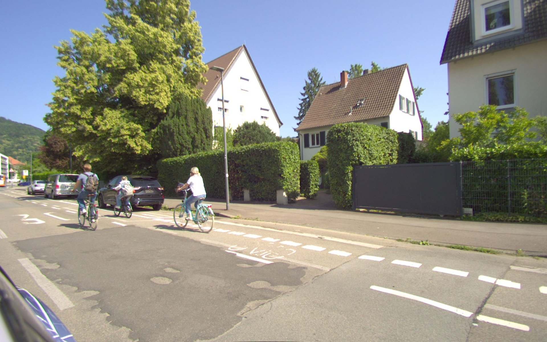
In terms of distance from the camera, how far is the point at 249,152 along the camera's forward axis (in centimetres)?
1389

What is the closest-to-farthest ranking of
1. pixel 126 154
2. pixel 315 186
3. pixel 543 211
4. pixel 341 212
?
1. pixel 543 211
2. pixel 341 212
3. pixel 315 186
4. pixel 126 154

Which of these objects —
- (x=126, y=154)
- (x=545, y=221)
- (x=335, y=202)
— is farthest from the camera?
(x=126, y=154)

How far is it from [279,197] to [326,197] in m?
3.58

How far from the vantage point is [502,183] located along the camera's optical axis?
8.21m

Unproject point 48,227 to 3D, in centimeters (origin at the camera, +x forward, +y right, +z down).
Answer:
(844, -657, 165)

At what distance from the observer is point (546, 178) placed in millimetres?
7343

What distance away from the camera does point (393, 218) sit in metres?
8.56

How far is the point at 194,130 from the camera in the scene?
65.3 feet

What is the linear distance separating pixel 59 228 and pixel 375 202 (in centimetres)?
1006

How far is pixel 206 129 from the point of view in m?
20.3

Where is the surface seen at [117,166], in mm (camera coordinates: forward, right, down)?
(23034, -12283, -300)

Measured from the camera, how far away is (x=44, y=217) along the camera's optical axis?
10.8 meters

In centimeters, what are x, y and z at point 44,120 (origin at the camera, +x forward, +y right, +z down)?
(2149, -1702, -361)

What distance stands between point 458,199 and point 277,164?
6.91 m

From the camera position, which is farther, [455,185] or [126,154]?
[126,154]

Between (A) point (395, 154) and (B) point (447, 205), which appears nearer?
(B) point (447, 205)

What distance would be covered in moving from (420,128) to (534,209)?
946 inches

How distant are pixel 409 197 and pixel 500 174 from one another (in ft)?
8.08

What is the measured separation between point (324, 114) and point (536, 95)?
17.7 meters

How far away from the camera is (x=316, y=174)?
15.0 meters

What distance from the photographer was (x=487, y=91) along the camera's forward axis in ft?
39.2

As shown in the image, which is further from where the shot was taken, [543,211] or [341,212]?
[341,212]
